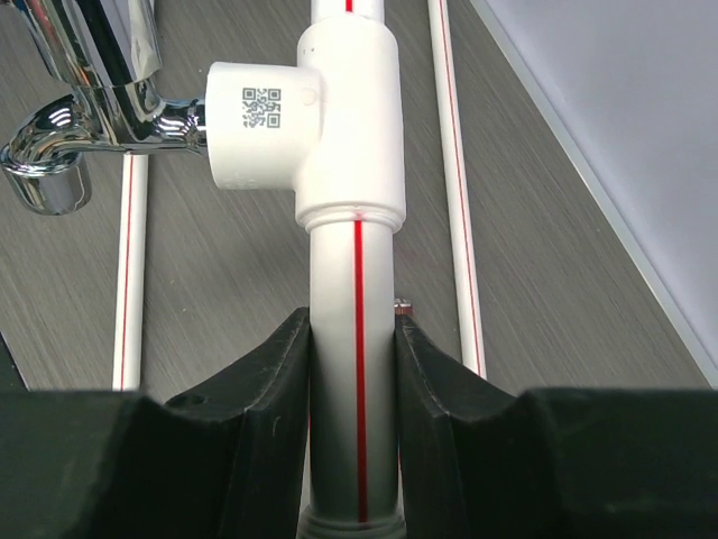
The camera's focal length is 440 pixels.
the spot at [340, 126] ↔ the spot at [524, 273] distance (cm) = 48
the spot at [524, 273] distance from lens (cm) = 56
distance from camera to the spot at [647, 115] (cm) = 51
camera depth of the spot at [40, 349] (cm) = 46
